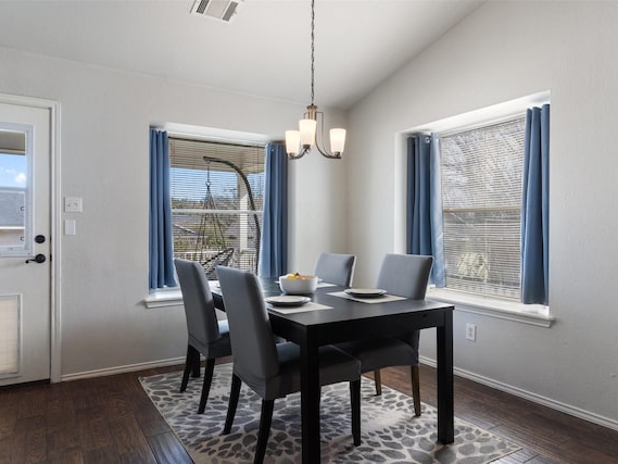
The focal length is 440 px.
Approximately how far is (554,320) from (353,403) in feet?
4.53

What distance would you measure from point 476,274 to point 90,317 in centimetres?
296

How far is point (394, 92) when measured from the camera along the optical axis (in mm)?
3829

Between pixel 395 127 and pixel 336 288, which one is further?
pixel 395 127

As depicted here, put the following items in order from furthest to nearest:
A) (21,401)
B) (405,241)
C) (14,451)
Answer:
(405,241), (21,401), (14,451)

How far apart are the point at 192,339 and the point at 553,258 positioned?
2323 mm

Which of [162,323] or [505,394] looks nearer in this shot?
[505,394]

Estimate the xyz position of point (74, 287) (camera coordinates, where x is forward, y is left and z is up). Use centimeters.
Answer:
(313, 170, -40)

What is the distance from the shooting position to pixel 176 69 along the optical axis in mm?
3367

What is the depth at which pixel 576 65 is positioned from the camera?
2581 millimetres

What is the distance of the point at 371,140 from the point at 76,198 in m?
2.54

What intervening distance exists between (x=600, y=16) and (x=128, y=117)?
314cm

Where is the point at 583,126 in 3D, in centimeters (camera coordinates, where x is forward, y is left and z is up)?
(255, -158, 61)

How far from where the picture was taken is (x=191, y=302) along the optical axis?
106 inches

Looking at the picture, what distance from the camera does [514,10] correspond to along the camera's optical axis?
2911 mm

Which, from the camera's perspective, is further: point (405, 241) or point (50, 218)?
point (405, 241)

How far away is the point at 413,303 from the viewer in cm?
237

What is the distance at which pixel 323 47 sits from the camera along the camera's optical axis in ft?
11.0

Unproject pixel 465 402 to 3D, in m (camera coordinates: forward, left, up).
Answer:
(2.78, -0.99, -1.08)

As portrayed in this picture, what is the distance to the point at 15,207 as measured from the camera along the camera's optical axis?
9.67 feet

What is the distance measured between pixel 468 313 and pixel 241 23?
264cm

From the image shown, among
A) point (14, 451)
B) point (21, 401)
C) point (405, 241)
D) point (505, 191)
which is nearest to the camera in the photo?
point (14, 451)

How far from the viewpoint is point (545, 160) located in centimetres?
282
